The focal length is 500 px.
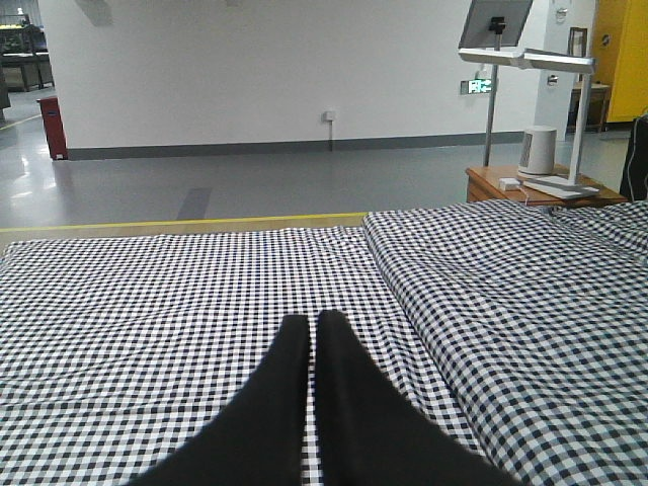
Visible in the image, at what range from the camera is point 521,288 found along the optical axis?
0.970m

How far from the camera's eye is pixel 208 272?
1.230 m

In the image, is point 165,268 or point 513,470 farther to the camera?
point 165,268

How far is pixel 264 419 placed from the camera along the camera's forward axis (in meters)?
0.074

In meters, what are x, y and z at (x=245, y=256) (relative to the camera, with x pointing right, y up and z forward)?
(-0.176, -0.091, 1.312)

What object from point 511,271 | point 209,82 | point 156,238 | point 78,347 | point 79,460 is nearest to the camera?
point 79,460

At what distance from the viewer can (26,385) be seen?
0.847m

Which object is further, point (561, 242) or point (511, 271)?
point (561, 242)

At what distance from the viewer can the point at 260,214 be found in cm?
317.4

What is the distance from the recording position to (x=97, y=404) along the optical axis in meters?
0.792

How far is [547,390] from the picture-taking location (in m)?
0.686

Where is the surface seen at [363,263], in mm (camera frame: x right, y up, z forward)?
(128, -104, 1250)

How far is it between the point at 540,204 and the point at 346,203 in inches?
70.51

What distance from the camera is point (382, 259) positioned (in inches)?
47.82

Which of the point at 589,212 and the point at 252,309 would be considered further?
the point at 589,212

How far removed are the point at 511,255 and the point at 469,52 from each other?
2.933 feet

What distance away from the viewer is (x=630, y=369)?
71.4 centimetres

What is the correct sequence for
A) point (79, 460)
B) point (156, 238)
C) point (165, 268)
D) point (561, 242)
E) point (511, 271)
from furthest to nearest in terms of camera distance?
point (156, 238), point (165, 268), point (561, 242), point (511, 271), point (79, 460)

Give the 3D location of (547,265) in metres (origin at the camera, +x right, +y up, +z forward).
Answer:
(0.481, -0.089, 1.037)

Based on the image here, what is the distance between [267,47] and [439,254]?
3784mm

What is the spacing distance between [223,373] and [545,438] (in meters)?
0.499

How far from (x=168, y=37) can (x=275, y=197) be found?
1971 mm
